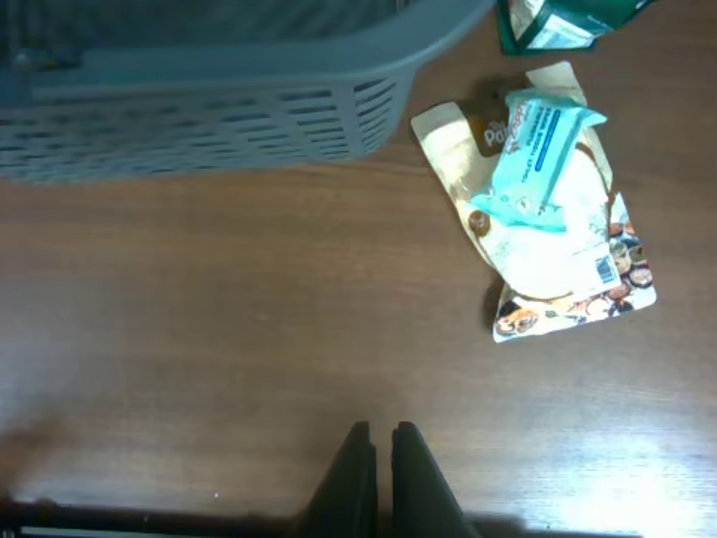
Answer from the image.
What's the range from the camera to the cream cookie packet at (569,269)?
408 mm

What depth does the camera see point (410,305) at?
433 mm

Which is more close to camera, point (27,443) or the teal packet at (548,142)?
the teal packet at (548,142)

Looking at this photo, is point (3,99) or point (224,374) farther from where the picture was taken?
point (224,374)

